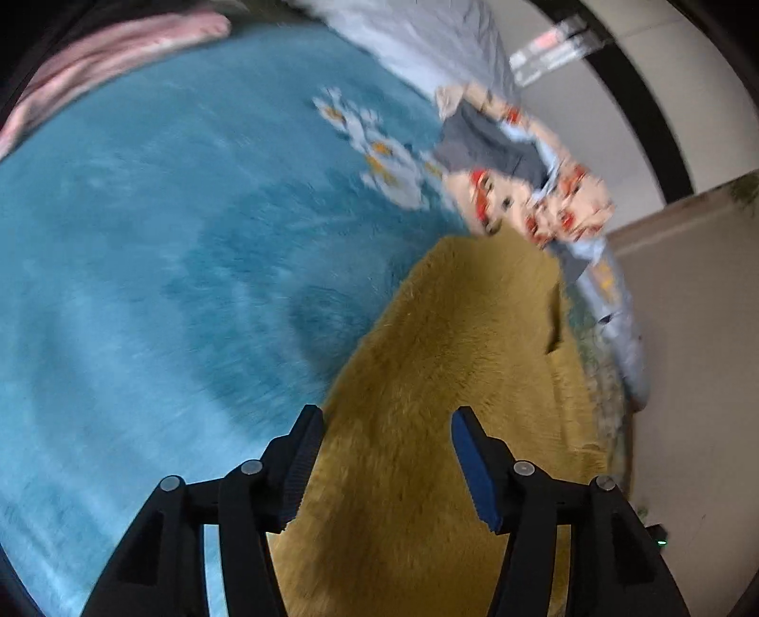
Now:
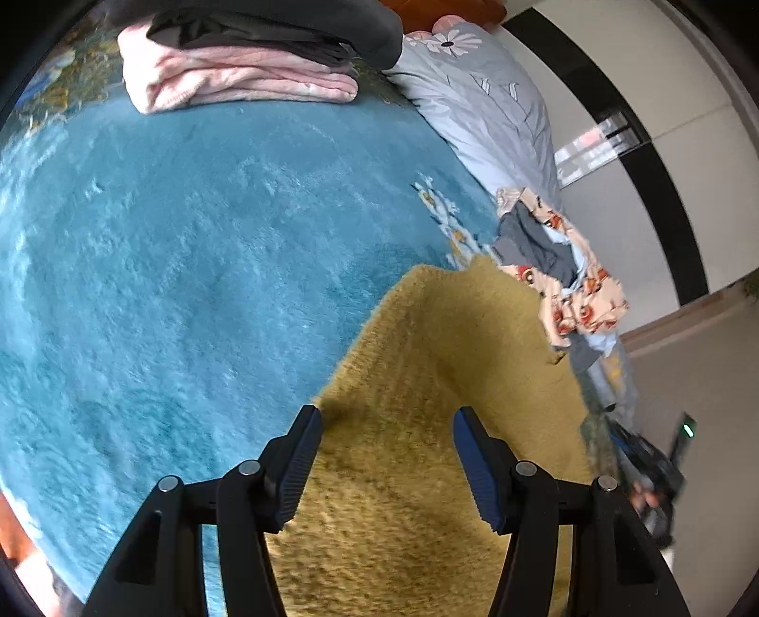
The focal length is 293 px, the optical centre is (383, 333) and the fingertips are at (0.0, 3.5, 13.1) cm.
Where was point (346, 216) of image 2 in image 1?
[199, 174]
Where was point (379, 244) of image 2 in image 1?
[245, 193]
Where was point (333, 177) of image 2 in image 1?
[185, 130]
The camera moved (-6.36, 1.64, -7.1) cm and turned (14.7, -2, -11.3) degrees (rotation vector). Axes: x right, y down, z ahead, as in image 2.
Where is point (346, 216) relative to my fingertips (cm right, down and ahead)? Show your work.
In image 1: (199, 174)
Lens distortion: too large to triangulate
Depth ≈ 23.8 cm
Right of the camera ≈ -3.2 cm
Down from the camera ≈ -10.1 cm
From the fingertips = (right, down, depth) − fingertips = (-3.2, -10.1, 23.8) − (0.0, 3.5, 13.1) = (-3.2, -13.6, 10.7) cm
Is that point where the fingertips would close? no
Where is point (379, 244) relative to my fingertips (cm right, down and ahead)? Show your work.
In image 1: (245, 193)
Lens distortion: too large to triangulate
Depth ≈ 25.2 cm
Right of the camera ≈ -0.4 cm
Down from the camera ≈ -7.9 cm
From the fingertips = (right, down, depth) − fingertips = (-0.4, -7.9, 25.2) − (0.0, 3.5, 13.1) = (-0.4, -11.4, 12.1) cm
Is that point where the fingertips would close? no
